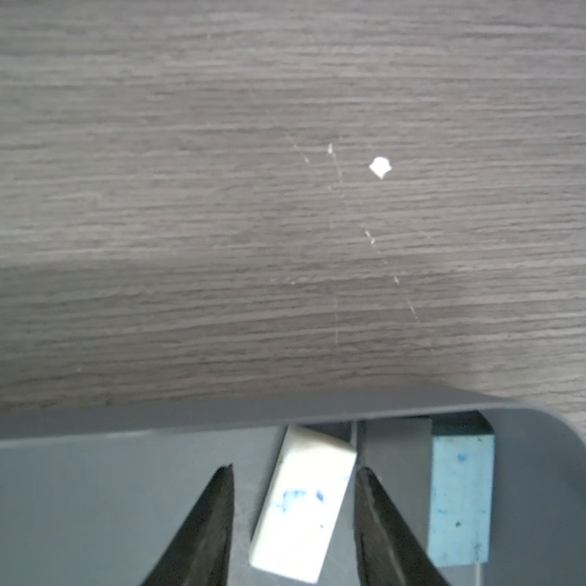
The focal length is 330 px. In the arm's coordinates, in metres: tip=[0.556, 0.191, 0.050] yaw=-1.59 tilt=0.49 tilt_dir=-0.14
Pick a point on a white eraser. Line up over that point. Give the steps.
White eraser: pixel (305, 507)
Where the gripper would land: (301, 441)
Offset right in the image ≈ 0.001 m
Offset up in the image ≈ -0.014 m
Image right, in the arm's axes = (cos(yaw), sin(yaw)) = (cos(-1.59), sin(-1.59)) = (-0.019, -1.000)
Image up, in the arm's axes = (-sin(yaw), cos(yaw)) = (1.000, -0.019)
Move = offset right · image right + offset up · image up = 0.001 · (-0.019, -1.000) + (-0.014) · (1.000, -0.019) = (-0.014, -0.001) m
New position = tip + move = (0.556, 0.191) + (-0.014, -0.001) = (0.542, 0.190) m
Length of the move = √((-0.014)² + (-0.001)²) = 0.014 m
Lined up to begin with (within 0.02 m)? 0.014 < 0.02, so yes
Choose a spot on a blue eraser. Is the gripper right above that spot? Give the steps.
Blue eraser: pixel (459, 497)
Where the gripper would land: (301, 441)
Offset right in the image ≈ 0.055 m
Offset up in the image ≈ -0.016 m
Image right, in the arm's axes = (cos(yaw), sin(yaw)) = (cos(-1.59), sin(-1.59)) = (-0.019, -1.000)
Image up, in the arm's axes = (-sin(yaw), cos(yaw)) = (1.000, -0.019)
Move = offset right · image right + offset up · image up = 0.055 · (-0.019, -1.000) + (-0.016) · (1.000, -0.019) = (-0.017, -0.055) m
New position = tip + move = (0.556, 0.191) + (-0.017, -0.055) = (0.539, 0.136) m
Length of the move = √((-0.017)² + (-0.055)²) = 0.058 m
Lined up (within 0.02 m)? 0.058 ≥ 0.02, so no
